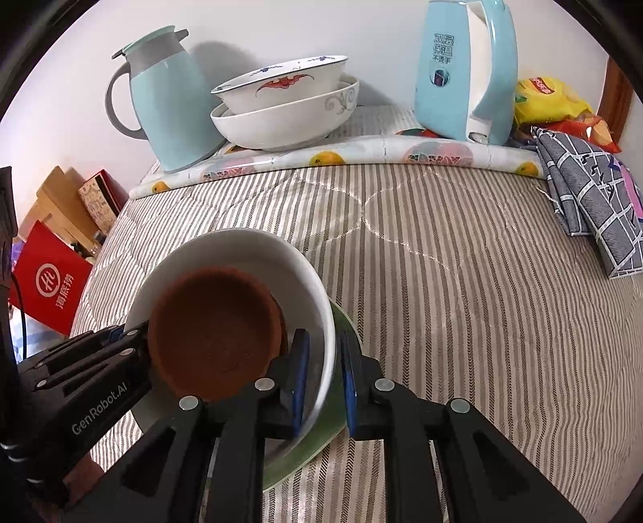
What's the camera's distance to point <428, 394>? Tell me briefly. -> That's 13.6 cm.
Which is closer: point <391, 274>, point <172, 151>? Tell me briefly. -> Point <391, 274> is nearer the lens.
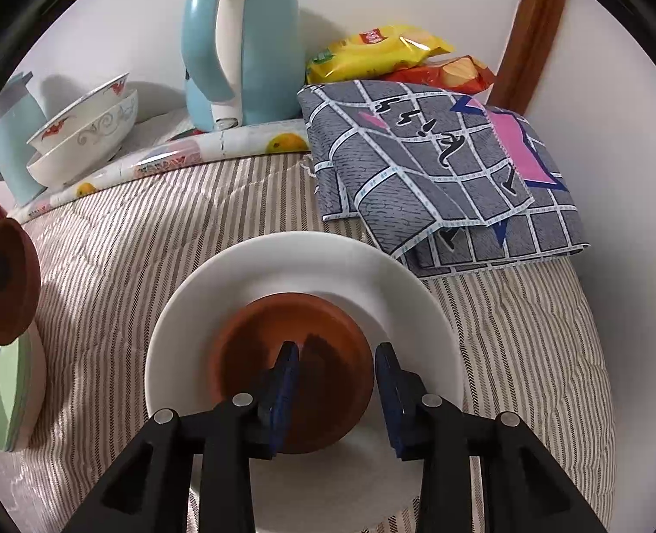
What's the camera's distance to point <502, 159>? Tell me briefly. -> That's 19.0 cm.
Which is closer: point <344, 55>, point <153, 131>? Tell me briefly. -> Point <344, 55> is nearer the lens.
